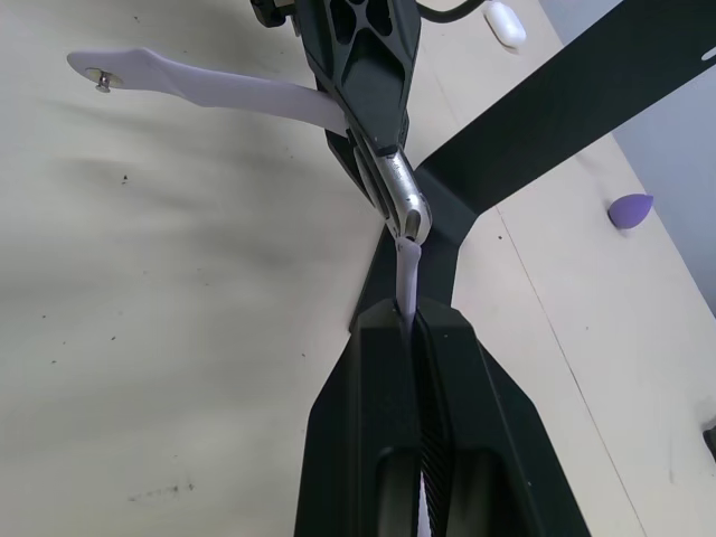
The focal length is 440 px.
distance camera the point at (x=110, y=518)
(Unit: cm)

approximately 12.0 centimetres

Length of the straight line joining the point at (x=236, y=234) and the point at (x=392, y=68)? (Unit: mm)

approximately 104 millimetres

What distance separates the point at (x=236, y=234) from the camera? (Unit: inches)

approximately 7.3 inches

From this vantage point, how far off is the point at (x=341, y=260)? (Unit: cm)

approximately 21.5 centimetres

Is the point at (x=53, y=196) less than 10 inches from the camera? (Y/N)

Y

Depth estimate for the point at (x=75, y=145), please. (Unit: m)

approximately 0.160 metres

